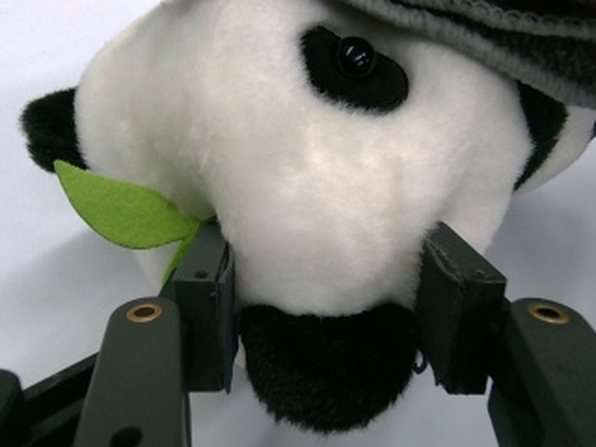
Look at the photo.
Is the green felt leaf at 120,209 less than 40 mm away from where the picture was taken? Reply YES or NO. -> NO.
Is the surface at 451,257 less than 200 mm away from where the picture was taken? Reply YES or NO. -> YES.
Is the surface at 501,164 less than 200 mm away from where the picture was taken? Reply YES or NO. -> YES.
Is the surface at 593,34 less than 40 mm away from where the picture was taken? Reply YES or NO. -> NO.
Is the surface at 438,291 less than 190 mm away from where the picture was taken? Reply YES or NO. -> YES.
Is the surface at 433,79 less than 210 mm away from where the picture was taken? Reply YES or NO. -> YES.
